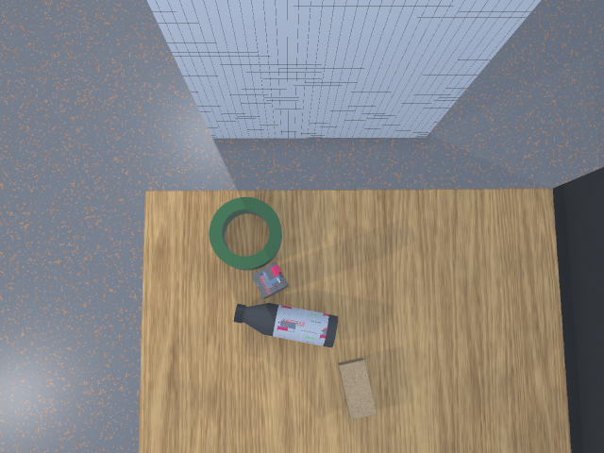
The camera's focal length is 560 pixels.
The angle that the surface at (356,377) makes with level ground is 0 degrees.
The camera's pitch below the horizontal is 82 degrees.
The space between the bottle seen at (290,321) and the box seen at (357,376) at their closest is 2.9 centimeters.
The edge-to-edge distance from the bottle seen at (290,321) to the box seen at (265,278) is 0.7 centimeters.
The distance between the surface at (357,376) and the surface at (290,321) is 13.7 centimeters.
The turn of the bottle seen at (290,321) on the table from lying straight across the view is 11 degrees.
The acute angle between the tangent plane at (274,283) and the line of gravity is 90 degrees.
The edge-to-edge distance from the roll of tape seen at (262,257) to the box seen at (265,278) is 1.1 centimeters.
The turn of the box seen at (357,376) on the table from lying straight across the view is 78 degrees.
